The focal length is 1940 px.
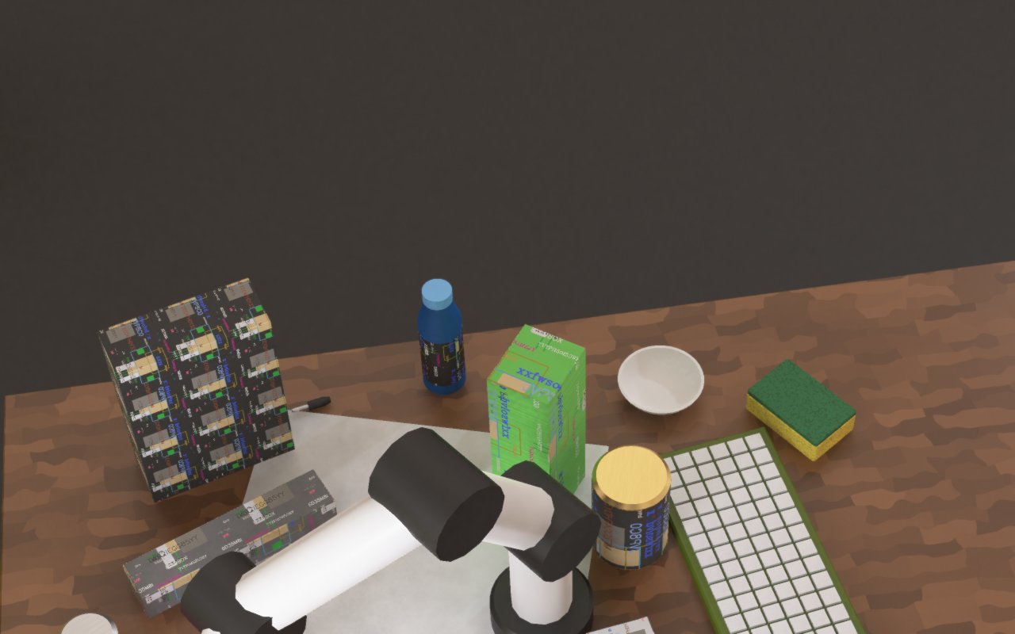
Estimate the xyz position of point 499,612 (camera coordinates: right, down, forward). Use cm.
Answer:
(-0.7, 27.5, 180.1)

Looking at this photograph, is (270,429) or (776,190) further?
(776,190)

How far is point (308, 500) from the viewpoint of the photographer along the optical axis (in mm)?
1885

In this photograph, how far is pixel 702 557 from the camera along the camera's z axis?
185.5 centimetres

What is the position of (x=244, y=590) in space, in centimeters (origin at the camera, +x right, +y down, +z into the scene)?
(-22.1, 23.0, 162.7)

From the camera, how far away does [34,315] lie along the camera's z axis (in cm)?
300.6

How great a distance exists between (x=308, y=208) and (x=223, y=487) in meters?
1.240

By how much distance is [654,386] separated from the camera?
2006mm

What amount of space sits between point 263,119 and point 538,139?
18.39 inches

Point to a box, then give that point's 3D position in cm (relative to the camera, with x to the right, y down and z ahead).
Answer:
[539,406], at (2.9, 8.1, 175.2)

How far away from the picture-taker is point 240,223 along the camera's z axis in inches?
122.74

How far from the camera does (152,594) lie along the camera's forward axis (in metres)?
1.825

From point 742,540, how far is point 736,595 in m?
0.061

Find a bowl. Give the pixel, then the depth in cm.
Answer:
[660, 380], 201.1 cm

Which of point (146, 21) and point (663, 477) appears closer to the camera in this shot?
point (663, 477)

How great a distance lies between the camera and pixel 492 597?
181.4cm

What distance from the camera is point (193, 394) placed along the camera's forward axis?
1841 mm

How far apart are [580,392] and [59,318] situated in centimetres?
140.8

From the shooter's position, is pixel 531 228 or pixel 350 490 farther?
pixel 531 228
